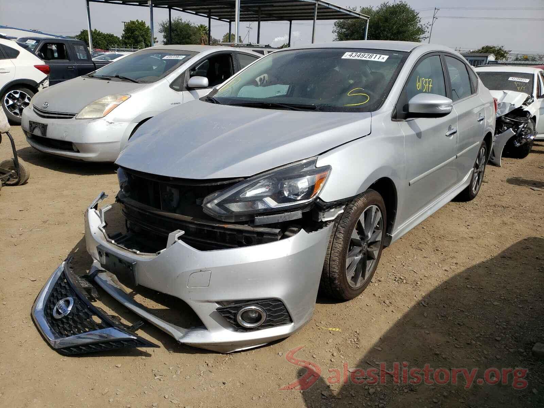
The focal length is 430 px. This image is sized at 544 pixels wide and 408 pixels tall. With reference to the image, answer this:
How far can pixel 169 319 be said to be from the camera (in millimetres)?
2451

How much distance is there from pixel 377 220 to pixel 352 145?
61cm

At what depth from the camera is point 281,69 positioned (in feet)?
11.6

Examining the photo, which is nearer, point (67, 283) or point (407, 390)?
point (407, 390)

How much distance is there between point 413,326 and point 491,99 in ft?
11.0

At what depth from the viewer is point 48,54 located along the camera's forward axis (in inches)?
407

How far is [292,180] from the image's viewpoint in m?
2.25

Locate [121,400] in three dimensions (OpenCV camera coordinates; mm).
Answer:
(-713, 932, 2033)

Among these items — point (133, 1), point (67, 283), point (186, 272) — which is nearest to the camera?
point (186, 272)

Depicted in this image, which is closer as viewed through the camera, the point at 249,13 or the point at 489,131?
the point at 489,131

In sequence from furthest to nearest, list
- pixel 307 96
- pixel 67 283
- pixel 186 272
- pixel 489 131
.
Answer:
pixel 489 131 > pixel 307 96 > pixel 67 283 > pixel 186 272

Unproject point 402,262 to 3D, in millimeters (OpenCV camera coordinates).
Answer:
(1074, 484, 3543)

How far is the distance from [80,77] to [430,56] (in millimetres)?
5059

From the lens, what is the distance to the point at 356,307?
9.39 feet

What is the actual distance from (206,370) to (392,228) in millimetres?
1620

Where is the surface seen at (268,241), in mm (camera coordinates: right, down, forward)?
(-18, 189, 2158)

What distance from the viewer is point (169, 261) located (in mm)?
2148

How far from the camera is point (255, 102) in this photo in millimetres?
3227

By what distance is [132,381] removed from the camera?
215 centimetres

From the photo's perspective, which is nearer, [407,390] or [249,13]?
[407,390]

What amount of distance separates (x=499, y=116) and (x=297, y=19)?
19.6 metres

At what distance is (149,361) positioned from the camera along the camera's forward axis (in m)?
2.29

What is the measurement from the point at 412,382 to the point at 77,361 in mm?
1758
